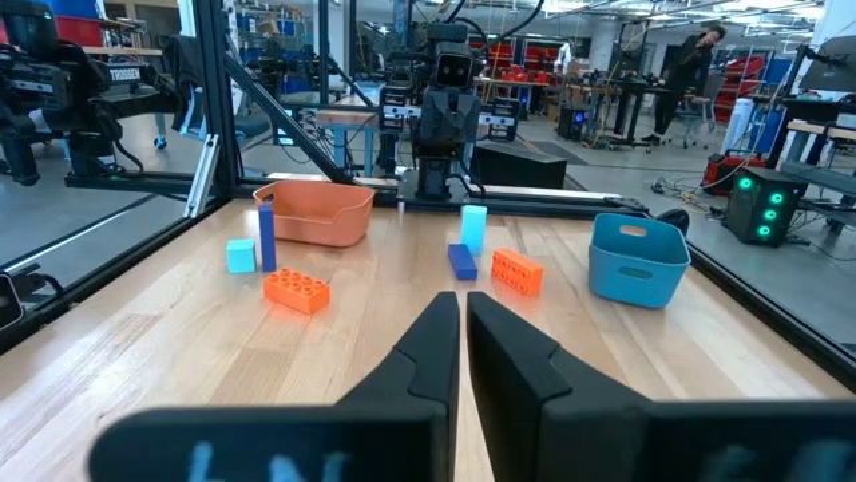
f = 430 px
If a scanner moves across this frame right to left, which of the small blue-purple block at pixel (462,261) or the orange-red block at pixel (296,289) gets scanned earlier? Answer: the small blue-purple block
If this photo were flipped top-to-bottom, which side of the orange-red block at pixel (296,289) would the small blue-purple block at pixel (462,261) be on: left or right? Answer: right
